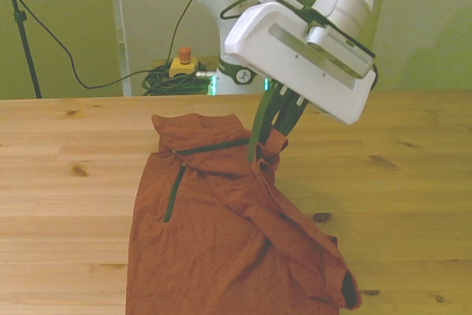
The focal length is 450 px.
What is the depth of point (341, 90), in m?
0.556
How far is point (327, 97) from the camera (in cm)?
55.1
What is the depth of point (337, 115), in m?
0.563
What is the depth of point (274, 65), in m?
0.523
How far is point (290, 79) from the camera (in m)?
0.532
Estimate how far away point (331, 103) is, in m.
0.553
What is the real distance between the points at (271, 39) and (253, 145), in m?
0.126
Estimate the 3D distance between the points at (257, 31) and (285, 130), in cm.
12.4
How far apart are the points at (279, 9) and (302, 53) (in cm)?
6.1
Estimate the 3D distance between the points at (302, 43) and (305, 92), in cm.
5.8
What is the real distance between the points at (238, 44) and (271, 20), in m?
0.048
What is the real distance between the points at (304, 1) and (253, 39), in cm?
7.0
